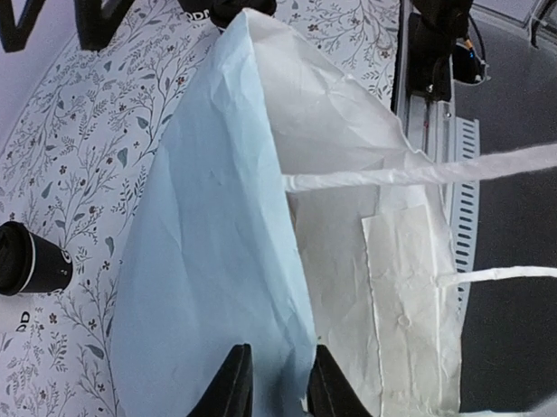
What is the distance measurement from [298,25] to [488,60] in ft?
1.114

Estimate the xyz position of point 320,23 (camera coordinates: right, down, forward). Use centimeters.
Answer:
(7.1, -31.3, 45.5)

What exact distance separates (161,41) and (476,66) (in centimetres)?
55.6

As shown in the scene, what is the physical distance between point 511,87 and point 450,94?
0.140 m

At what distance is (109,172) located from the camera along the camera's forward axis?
404 millimetres

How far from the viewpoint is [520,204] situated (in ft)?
1.086

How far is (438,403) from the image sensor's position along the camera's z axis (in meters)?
0.270

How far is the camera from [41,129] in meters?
0.454

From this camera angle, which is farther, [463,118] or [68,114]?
[68,114]

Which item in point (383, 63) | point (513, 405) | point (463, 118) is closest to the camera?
point (513, 405)

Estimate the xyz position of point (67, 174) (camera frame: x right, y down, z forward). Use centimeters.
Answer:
(-33.8, -5.3, 41.3)

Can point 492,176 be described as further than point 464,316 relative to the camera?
Yes

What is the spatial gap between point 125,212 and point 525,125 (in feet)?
2.006

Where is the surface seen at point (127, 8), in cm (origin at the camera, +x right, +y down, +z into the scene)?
(-7.2, -9.5, 11.4)

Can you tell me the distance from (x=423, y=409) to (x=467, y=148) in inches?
13.19

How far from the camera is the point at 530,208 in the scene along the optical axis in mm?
327

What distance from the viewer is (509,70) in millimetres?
398

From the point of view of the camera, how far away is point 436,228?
32.7cm

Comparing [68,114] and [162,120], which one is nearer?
[162,120]

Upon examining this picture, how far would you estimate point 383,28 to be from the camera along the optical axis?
0.443 meters

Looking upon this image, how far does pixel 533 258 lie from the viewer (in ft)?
1.009

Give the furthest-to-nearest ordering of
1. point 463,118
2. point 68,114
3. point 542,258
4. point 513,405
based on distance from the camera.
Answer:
point 68,114, point 463,118, point 542,258, point 513,405
